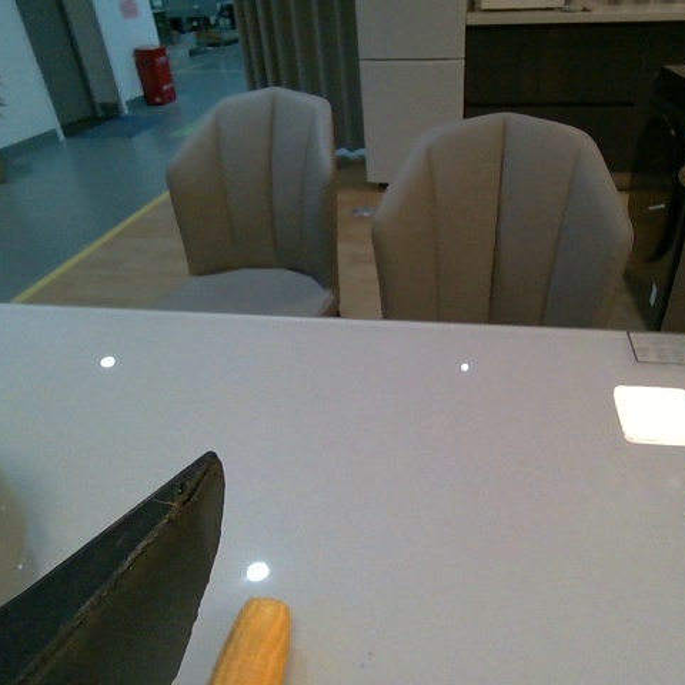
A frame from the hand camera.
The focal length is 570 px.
the corn at column 256, row 650 distance from fingertips (m):
0.342
